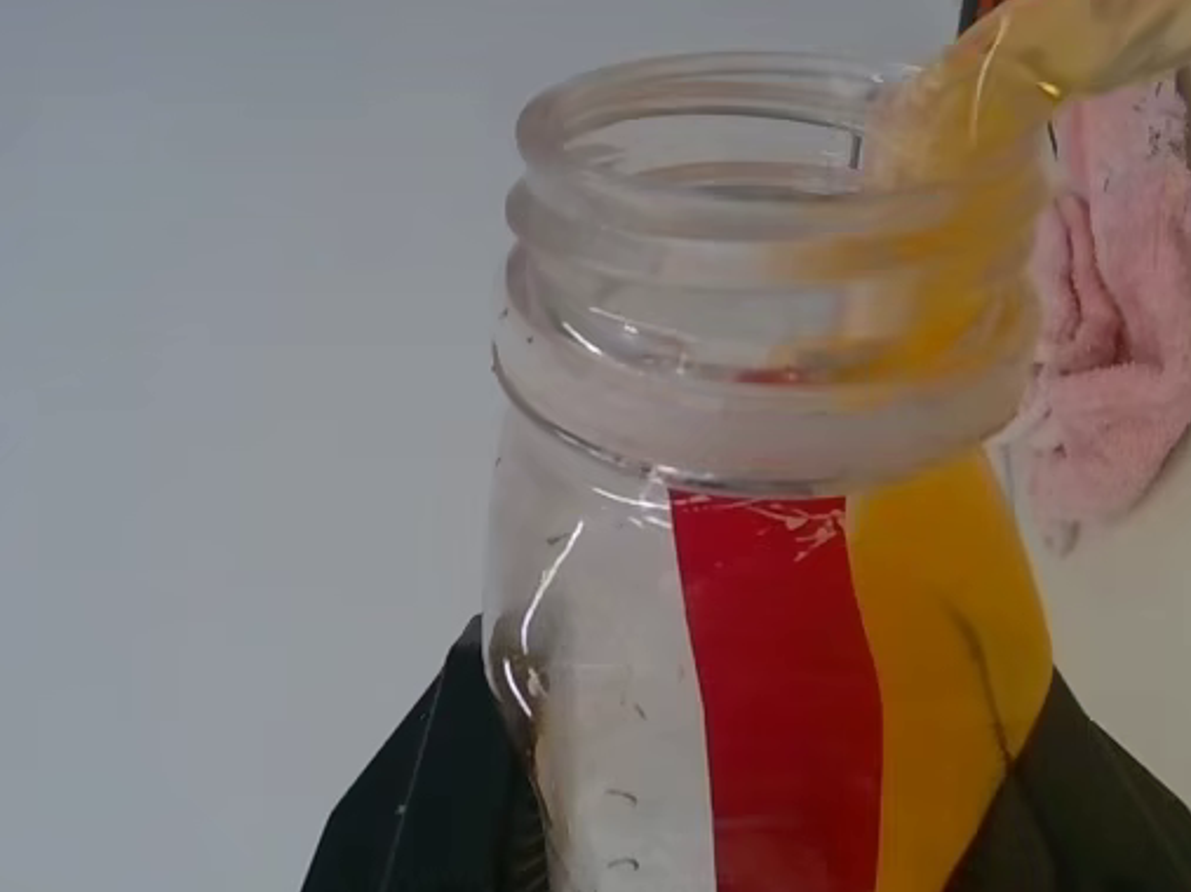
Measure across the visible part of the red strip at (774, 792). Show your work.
Actual size ≈ 1.1 cm
Opposite edges: (712, 797), (878, 785)
Size in the image = √((878 - 712)² + (797 - 785)²) = 166 px
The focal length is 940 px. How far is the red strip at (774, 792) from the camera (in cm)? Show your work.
Depth = focal length × actual size / size in the image = 940 × 1.1 / 166 = 6.2 cm
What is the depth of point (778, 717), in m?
0.064
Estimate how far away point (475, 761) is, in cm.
6.8
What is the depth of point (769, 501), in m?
0.068
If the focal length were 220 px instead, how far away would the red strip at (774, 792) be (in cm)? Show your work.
Depth = focal length × actual size / size in the image = 220 × 1.1 / 166 = 1.5 cm
